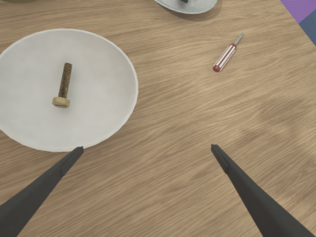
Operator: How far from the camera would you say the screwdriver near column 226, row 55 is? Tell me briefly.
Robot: Estimated at 31.1cm.
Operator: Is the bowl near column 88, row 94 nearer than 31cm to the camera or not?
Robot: yes
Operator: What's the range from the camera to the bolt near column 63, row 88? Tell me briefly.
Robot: 21.7cm or so.
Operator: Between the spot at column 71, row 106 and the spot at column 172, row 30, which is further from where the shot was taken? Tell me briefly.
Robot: The spot at column 172, row 30 lies farther out.
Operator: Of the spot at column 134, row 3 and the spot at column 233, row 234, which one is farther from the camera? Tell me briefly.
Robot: The spot at column 134, row 3 is farther.
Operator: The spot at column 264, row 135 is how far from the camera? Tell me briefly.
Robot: 28.9cm or so.
